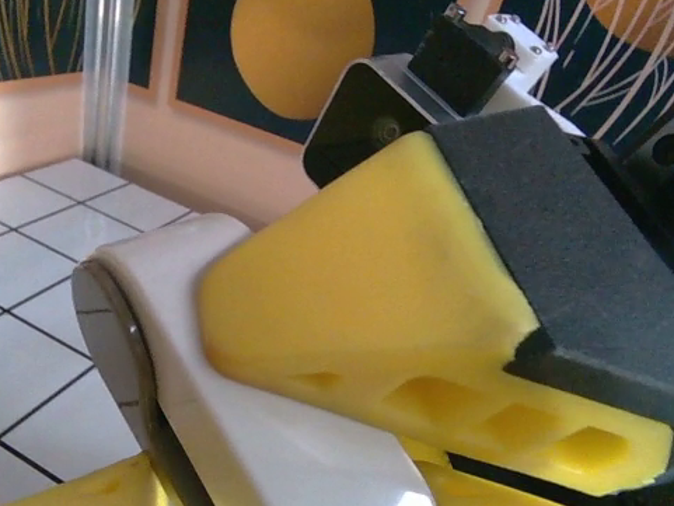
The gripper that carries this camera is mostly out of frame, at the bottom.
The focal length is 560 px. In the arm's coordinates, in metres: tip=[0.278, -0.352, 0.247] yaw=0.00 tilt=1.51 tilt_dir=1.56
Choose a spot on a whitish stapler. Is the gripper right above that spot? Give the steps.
Whitish stapler: at (245, 411)
Going straight down, the gripper lands at: (278, 489)
Gap right in the image ≈ -0.010 m
Gap up in the image ≈ -0.012 m (measured parallel to the ground, though from here the point appears above the landing spot)
Image right, in the arm's axes = (cos(yaw), sin(yaw)) = (cos(0.00), sin(0.00)) = (1.000, 0.000)
Image up, in the arm's axes = (-sin(yaw), cos(yaw)) = (0.000, 1.000)
Move = gap right · image right + gap up · image up = -0.010 · (1.000, 0.000) + (-0.012) · (0.000, 1.000) = (-0.010, -0.012) m
Goal = tip + move = (0.278, -0.352) + (-0.010, -0.012) = (0.268, -0.364) m
Length of the move = √((-0.010)² + (-0.012)²) = 0.016 m
Lined up (within 0.02 m)? 0.016 < 0.02, so yes
